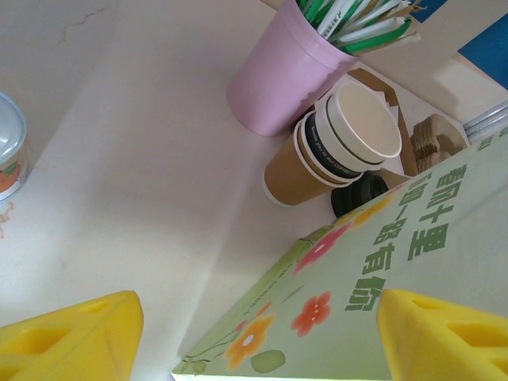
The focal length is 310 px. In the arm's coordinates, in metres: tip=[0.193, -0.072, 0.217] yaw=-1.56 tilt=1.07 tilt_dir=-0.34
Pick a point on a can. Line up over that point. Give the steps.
Can: at (13, 125)
Spot straight below the gripper: (124, 345)
Offset right in the picture ≈ -0.114 m
Offset up in the picture ≈ 0.133 m
Picture right, in the arm's axes = (cos(yaw), sin(yaw)) = (cos(-1.56), sin(-1.56)) = (0.011, -1.000)
Picture up, in the arm's axes = (-sin(yaw), cos(yaw)) = (1.000, 0.011)
Move = offset right × picture right + offset up × picture up = -0.114 × (0.011, -1.000) + 0.133 × (1.000, 0.011) = (0.132, 0.115) m
New position = tip + move = (0.193, -0.072) + (0.132, 0.115) = (0.325, 0.043) m
Distance to move = √(0.132² + 0.115²) = 0.175 m
Lined up already (within 0.02 m)? 0.175 ≥ 0.02, so no
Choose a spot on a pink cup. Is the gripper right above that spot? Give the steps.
Pink cup: at (291, 67)
Spot straight below the gripper: (124, 345)
Offset right in the picture ≈ 0.102 m
Offset up in the picture ≈ 0.271 m
Picture right, in the arm's axes = (cos(yaw), sin(yaw)) = (cos(-1.56), sin(-1.56)) = (0.011, -1.000)
Picture up, in the arm's axes = (-sin(yaw), cos(yaw)) = (1.000, 0.011)
Move = offset right × picture right + offset up × picture up = 0.102 × (0.011, -1.000) + 0.271 × (1.000, 0.011) = (0.272, -0.099) m
New position = tip + move = (0.193, -0.072) + (0.272, -0.099) = (0.465, -0.171) m
Distance to move = √(0.272² + (-0.099)²) = 0.289 m
Lined up (within 0.02 m)? 0.289 ≥ 0.02, so no
